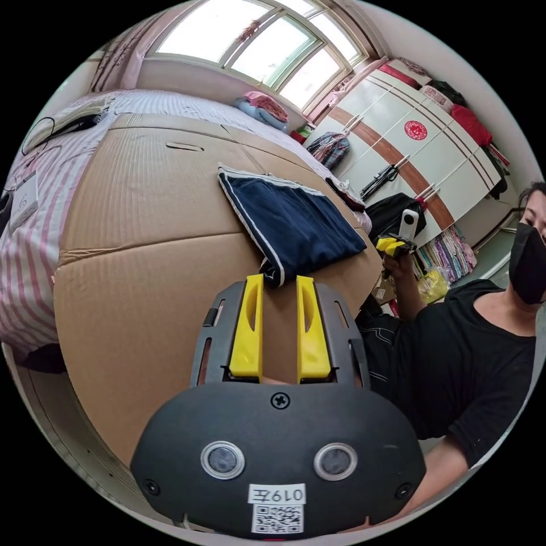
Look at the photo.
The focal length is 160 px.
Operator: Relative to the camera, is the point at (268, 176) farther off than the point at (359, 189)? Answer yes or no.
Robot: No.
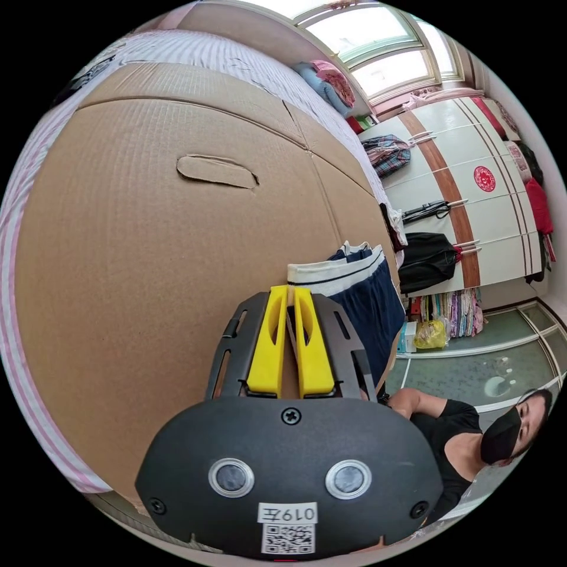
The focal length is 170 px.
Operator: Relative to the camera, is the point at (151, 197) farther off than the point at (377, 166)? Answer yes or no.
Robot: No.
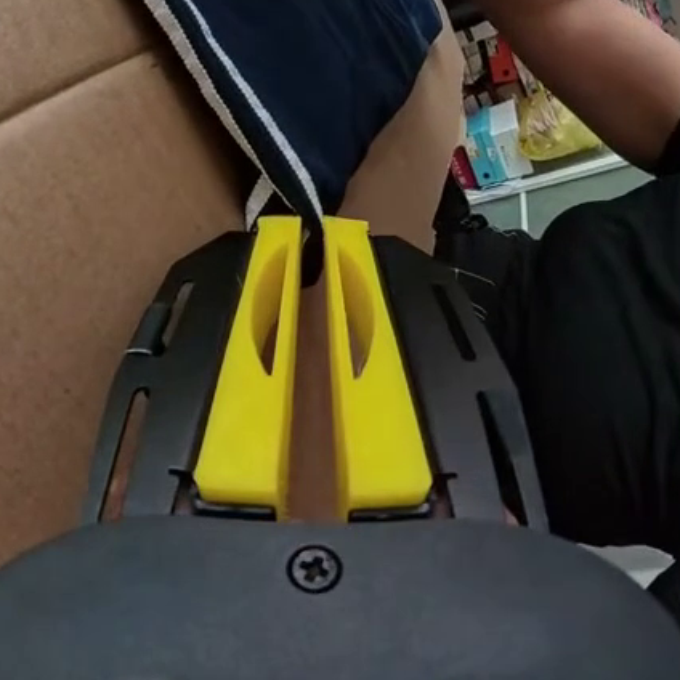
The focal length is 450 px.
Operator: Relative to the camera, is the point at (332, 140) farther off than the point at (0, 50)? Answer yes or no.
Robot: Yes.
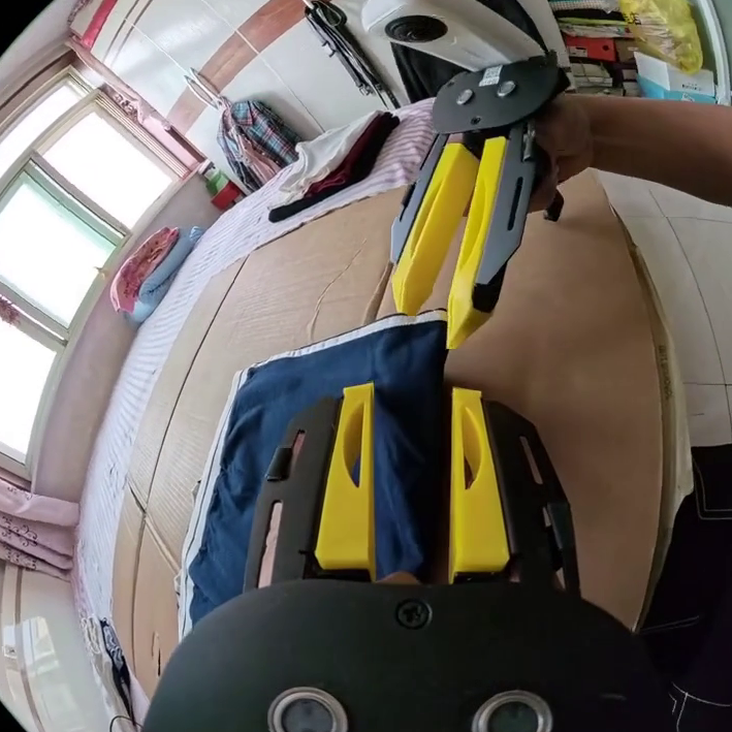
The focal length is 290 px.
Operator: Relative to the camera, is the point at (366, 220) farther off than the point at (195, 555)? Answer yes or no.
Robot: Yes.
